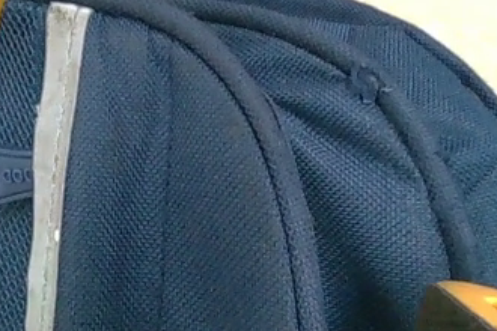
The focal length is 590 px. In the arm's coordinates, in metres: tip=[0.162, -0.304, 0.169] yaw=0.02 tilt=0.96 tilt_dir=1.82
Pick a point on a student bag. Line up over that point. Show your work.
Student bag: pixel (201, 236)
Going straight down, the gripper lands at: (212, 323)
Offset right in the picture ≈ -0.002 m
Offset up in the picture ≈ 0.016 m
Picture right, in the arm's axes = (cos(yaw), sin(yaw)) = (cos(0.02), sin(0.02)) = (1.000, 0.020)
Picture up, in the arm's axes = (-sin(yaw), cos(yaw)) = (-0.020, 1.000)
Move = offset right * picture right + offset up * picture up = -0.002 * (1.000, 0.020) + 0.016 * (-0.020, 1.000) = (-0.002, 0.016) m
New position = tip + move = (0.162, -0.304) + (-0.002, 0.016) = (0.160, -0.288) m
Length of the move = sqrt((-0.002)^2 + 0.016^2) = 0.016 m
Lined up already (within 0.02 m)? 0.016 < 0.02, so yes
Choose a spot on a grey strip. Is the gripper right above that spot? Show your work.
Grey strip: pixel (51, 193)
Going straight down, the gripper lands at: (212, 323)
Offset right in the picture ≈ -0.032 m
Offset up in the picture ≈ 0.026 m
Picture right, in the arm's axes = (cos(yaw), sin(yaw)) = (cos(0.02), sin(0.02)) = (1.000, 0.020)
Picture up, in the arm's axes = (-sin(yaw), cos(yaw)) = (-0.020, 1.000)
Move = offset right * picture right + offset up * picture up = -0.032 * (1.000, 0.020) + 0.026 * (-0.020, 1.000) = (-0.033, 0.025) m
New position = tip + move = (0.162, -0.304) + (-0.033, 0.025) = (0.129, -0.279) m
Length of the move = sqrt((-0.033)^2 + 0.025^2) = 0.041 m
Lined up (within 0.02 m)? 0.041 >= 0.02, so no
